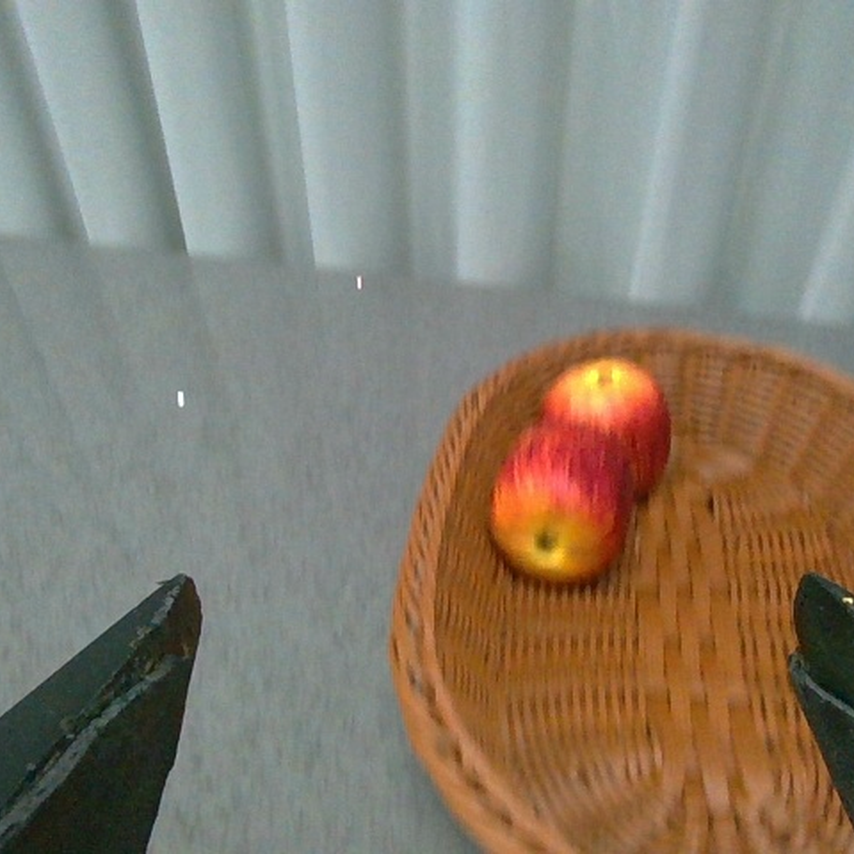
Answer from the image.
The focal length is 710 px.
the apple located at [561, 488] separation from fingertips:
8 inches.
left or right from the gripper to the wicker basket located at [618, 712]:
Right.
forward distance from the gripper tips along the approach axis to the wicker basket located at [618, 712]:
4 inches.
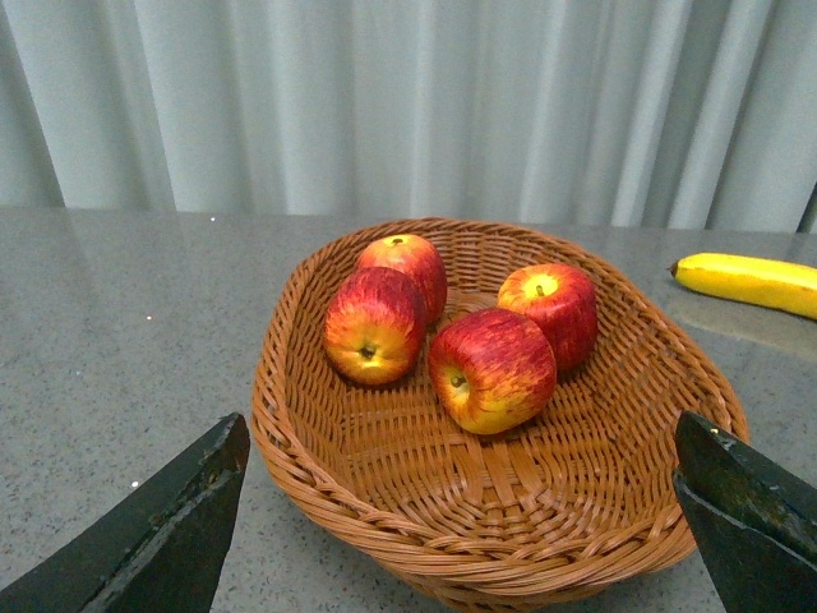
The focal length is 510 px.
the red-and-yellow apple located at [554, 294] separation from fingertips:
9 inches.
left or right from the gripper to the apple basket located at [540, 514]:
Right.
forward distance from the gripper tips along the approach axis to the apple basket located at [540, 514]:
3 inches.
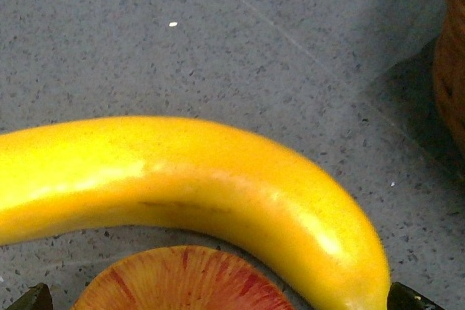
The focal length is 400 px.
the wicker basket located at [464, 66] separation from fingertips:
5 inches.
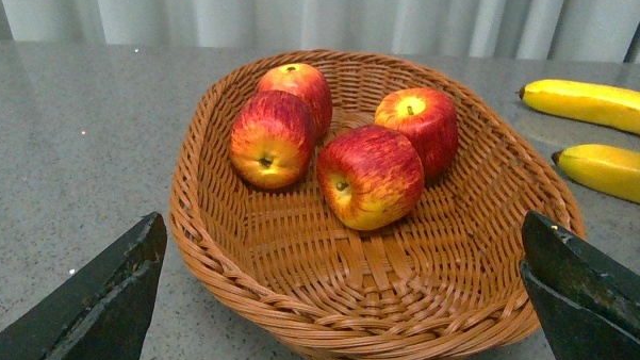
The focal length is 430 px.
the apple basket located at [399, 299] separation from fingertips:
7 inches.
